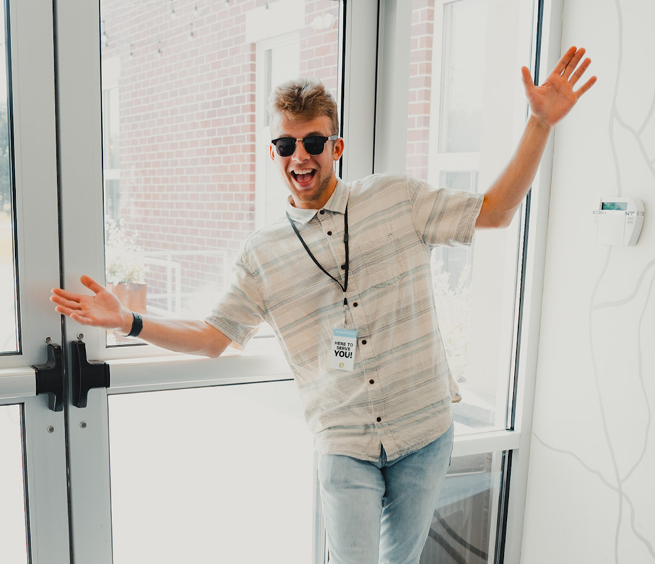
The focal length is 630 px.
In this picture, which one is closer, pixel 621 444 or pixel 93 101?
pixel 93 101

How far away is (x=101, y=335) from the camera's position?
1.85m

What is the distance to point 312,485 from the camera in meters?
2.27

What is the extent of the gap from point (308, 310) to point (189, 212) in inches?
21.5

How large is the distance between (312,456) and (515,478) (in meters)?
0.85

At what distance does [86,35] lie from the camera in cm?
174

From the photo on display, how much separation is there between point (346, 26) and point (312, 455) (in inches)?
58.6

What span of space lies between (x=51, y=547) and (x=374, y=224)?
132 centimetres

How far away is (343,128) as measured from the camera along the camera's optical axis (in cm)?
215

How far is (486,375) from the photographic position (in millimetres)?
2527

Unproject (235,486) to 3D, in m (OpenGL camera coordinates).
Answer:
(-0.32, -0.70, -2.17)

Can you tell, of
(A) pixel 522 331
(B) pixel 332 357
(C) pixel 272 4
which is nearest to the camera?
(B) pixel 332 357

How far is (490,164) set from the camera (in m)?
2.41

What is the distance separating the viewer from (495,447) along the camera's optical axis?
2447 mm

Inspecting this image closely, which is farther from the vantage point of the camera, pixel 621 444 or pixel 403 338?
pixel 621 444

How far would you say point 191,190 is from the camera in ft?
6.57

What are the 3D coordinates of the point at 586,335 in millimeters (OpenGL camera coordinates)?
(914, -187, -2236)

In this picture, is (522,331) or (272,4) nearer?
(272,4)

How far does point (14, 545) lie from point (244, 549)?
0.74 meters

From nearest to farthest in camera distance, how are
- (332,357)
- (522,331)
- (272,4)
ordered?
(332,357) → (272,4) → (522,331)

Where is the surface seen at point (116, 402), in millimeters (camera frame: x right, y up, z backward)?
(-646, -370, -1944)

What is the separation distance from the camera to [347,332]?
1688 millimetres

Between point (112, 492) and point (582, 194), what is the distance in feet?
6.11
